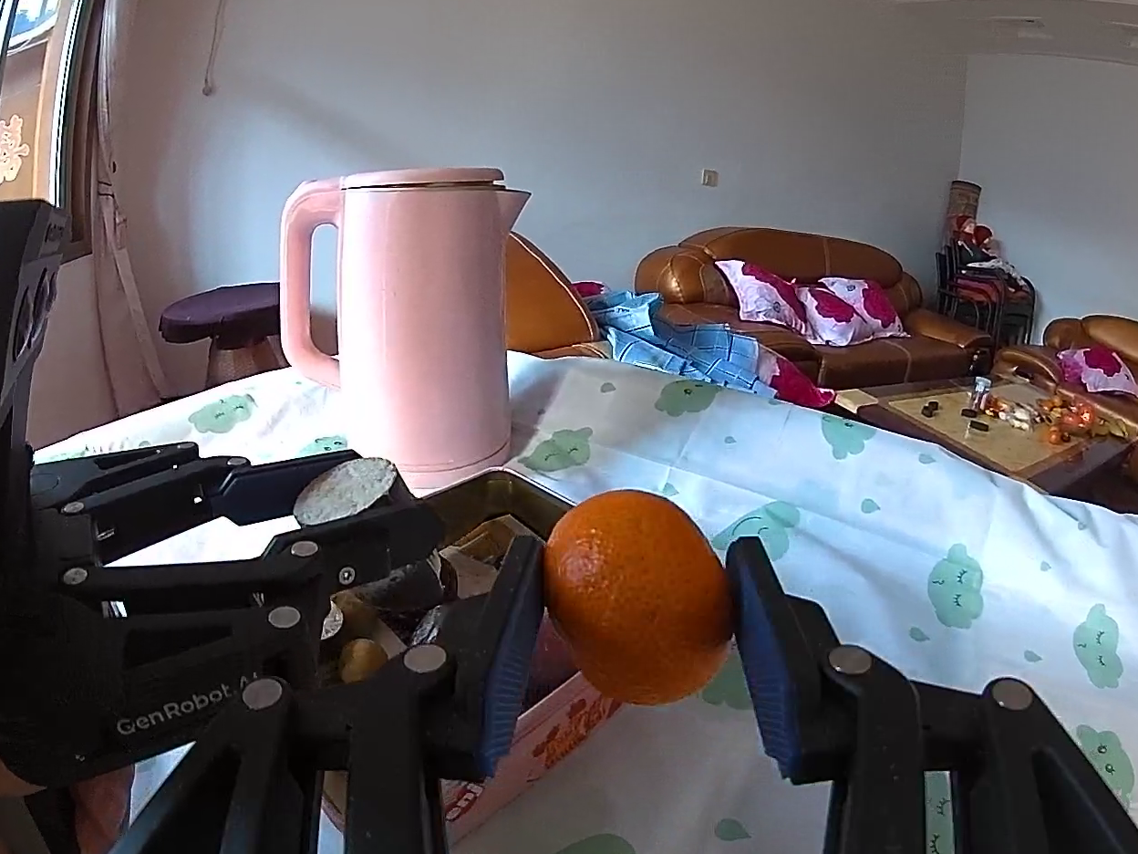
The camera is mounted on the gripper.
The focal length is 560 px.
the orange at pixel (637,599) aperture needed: 1.3 inches
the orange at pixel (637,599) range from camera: 3.9 inches
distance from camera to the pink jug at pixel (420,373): 14.7 inches
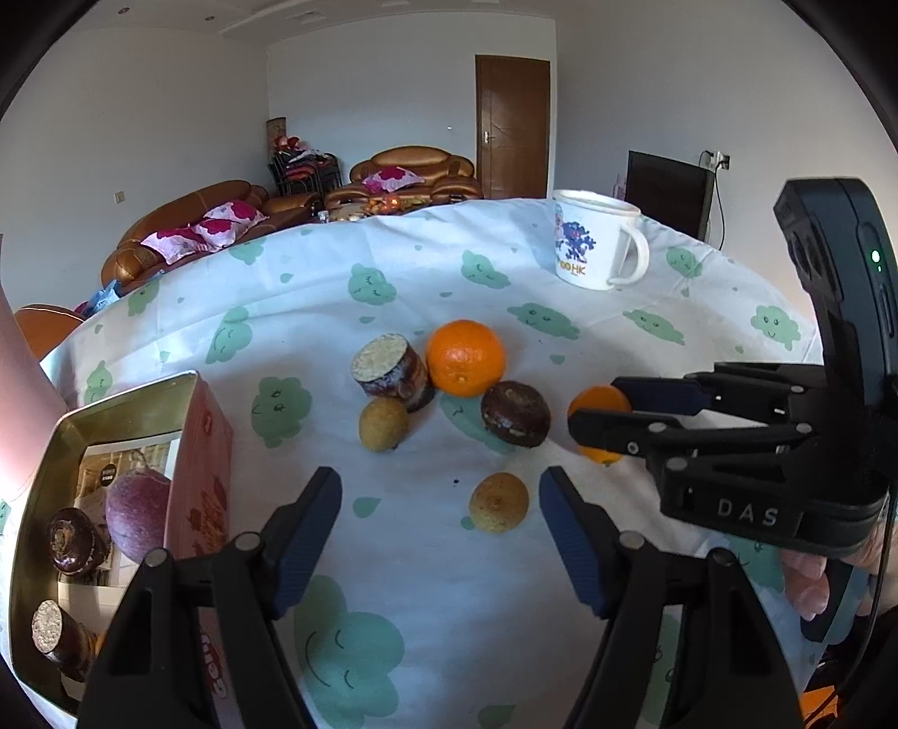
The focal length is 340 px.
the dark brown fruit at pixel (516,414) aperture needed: 1.5 inches
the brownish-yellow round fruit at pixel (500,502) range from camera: 5.3 inches
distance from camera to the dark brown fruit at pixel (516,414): 6.6 inches
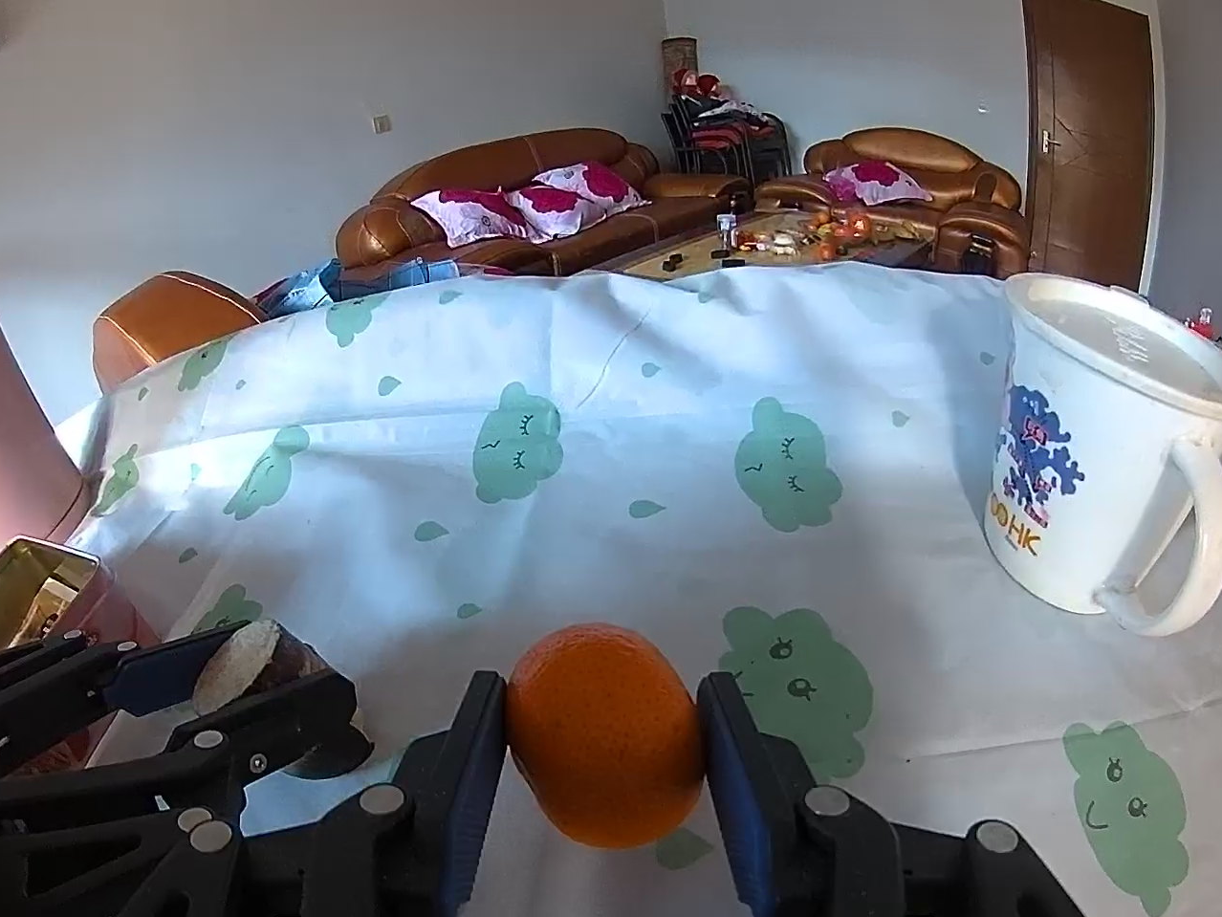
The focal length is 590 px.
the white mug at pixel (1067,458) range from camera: 5.3 inches
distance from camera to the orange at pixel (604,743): 3.9 inches
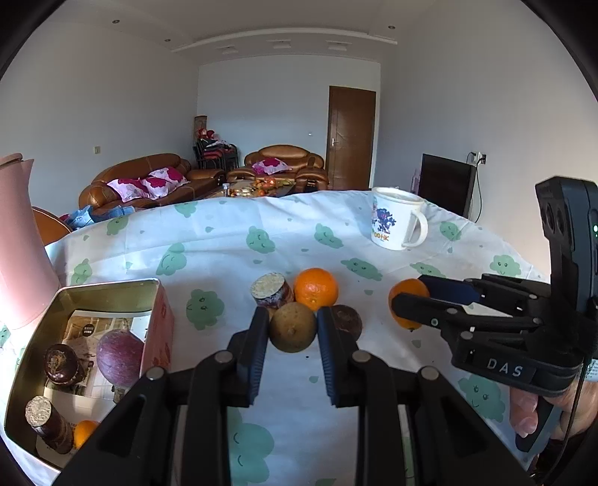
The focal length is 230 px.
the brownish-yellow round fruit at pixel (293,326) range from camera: 4.2 inches
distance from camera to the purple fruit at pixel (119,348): 4.6 inches
